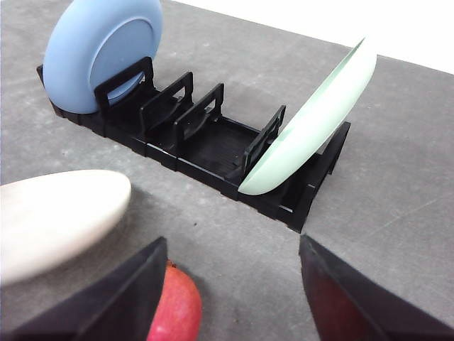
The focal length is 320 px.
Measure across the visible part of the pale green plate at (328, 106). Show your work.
Physical size: about 16.0 cm
Edges: (254, 194), (374, 52)
Apparent size = sqrt((374 - 254)^2 + (194 - 52)^2) = 186 px
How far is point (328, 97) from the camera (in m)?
0.244
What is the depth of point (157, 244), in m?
0.115
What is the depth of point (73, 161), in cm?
42.3
